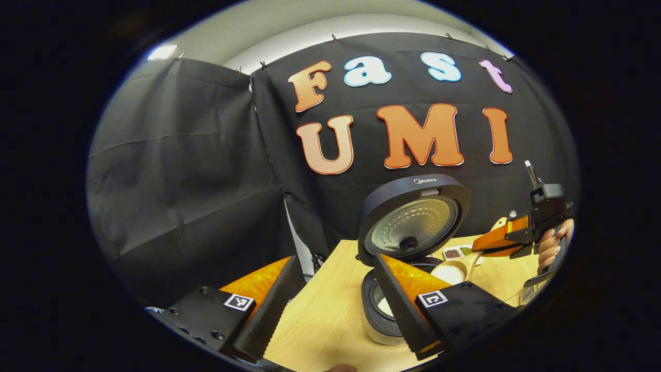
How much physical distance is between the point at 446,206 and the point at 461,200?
1.35 inches

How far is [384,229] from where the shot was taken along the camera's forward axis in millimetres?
286

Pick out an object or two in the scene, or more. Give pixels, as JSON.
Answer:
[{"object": "wooden spoon", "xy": [450, 270]}, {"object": "rice cooker", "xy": [384, 315]}]

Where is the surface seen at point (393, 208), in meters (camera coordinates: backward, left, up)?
(-0.231, -0.095, -0.034)

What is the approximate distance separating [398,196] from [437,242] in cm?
22.6

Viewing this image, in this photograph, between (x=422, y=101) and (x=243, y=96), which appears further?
(x=243, y=96)

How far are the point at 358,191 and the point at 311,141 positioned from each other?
1.261 ft

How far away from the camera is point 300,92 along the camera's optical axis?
2.555ft

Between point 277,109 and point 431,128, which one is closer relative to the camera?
point 431,128

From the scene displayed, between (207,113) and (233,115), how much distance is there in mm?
182

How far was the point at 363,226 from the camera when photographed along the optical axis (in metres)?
0.25

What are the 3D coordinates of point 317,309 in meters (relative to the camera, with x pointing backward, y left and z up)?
(-0.350, 0.035, -0.392)

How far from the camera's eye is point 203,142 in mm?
561

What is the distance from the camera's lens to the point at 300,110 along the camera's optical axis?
0.81 m

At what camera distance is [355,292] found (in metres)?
0.42

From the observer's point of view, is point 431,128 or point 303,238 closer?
point 431,128

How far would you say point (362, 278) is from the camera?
19.22 inches

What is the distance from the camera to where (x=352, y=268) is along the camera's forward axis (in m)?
0.55
